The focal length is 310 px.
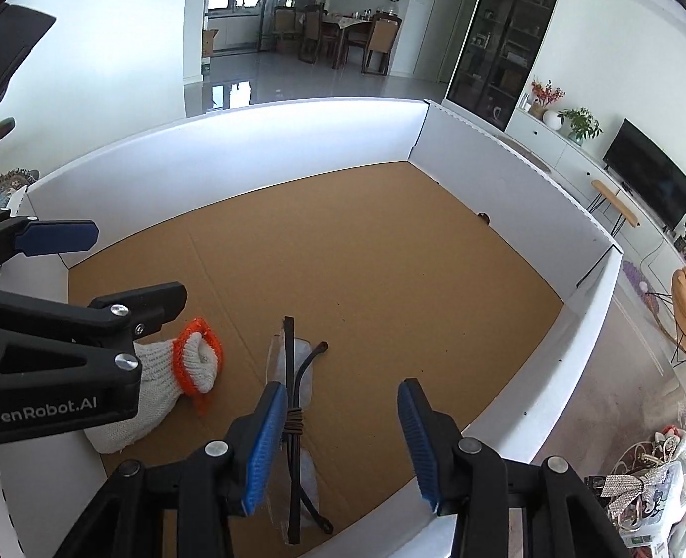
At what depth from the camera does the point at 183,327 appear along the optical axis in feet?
0.614

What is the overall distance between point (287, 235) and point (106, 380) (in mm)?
211

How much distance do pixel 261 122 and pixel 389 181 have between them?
0.541ft

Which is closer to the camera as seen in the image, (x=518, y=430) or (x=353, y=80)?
(x=518, y=430)

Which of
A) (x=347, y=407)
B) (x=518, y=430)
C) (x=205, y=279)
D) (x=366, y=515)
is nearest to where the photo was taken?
(x=518, y=430)

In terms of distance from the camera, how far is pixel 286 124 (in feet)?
0.888

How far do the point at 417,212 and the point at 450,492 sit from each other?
292 mm

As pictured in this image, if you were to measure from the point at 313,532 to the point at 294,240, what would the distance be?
217mm

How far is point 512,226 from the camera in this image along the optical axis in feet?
1.030

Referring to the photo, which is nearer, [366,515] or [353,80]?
[366,515]

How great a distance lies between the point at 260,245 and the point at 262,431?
189mm

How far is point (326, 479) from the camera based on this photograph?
0.141 meters

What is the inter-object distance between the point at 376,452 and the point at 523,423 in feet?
0.307

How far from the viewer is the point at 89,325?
0.071 m

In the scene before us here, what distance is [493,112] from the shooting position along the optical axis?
2447 mm

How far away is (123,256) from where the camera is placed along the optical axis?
0.219 meters

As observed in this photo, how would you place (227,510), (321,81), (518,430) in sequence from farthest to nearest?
1. (321,81)
2. (518,430)
3. (227,510)

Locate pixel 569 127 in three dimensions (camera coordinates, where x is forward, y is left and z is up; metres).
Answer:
(1.894, -1.976, 1.406)

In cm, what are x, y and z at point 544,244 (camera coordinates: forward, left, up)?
(28.8, -22.5, 4.5)

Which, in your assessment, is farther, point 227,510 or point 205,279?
point 205,279

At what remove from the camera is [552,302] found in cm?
26.9

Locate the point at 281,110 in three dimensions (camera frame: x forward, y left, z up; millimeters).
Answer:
(258, 57, 163)

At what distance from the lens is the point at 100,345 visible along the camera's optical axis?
0.075 meters
